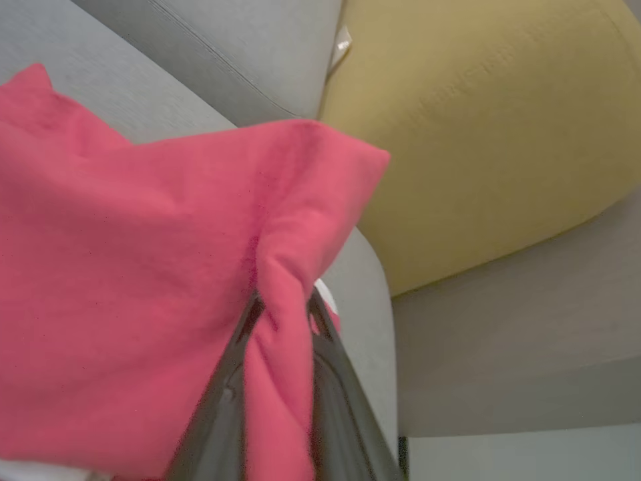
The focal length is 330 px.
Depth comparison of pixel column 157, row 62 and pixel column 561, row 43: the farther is pixel column 157, row 62.
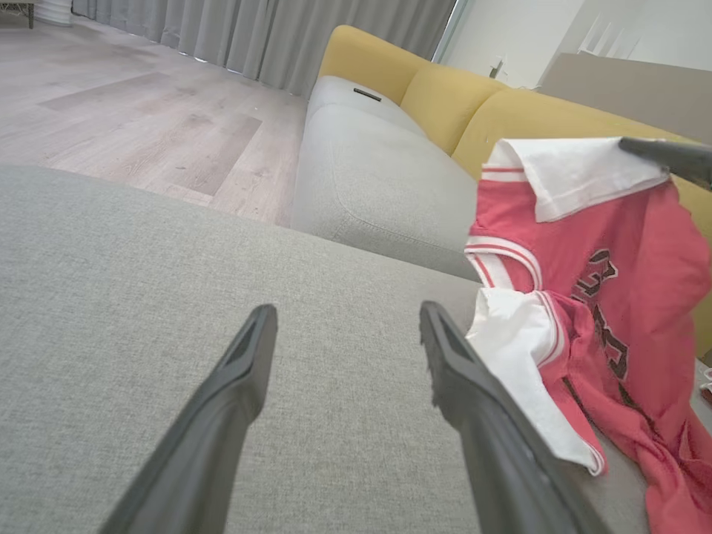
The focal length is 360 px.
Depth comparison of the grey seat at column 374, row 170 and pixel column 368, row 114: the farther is pixel column 368, row 114.
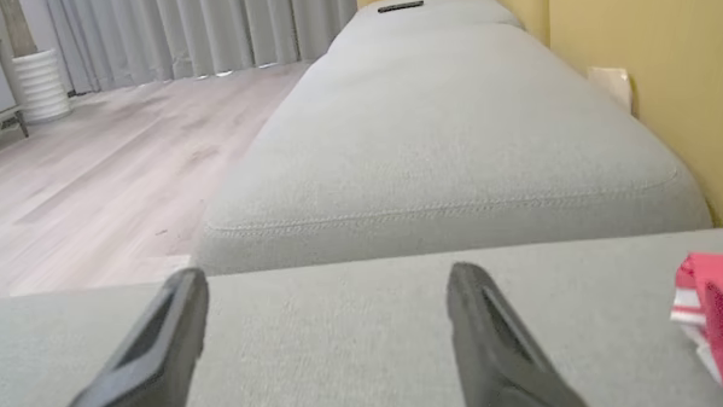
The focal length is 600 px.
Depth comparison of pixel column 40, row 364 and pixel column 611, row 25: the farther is pixel column 611, row 25.
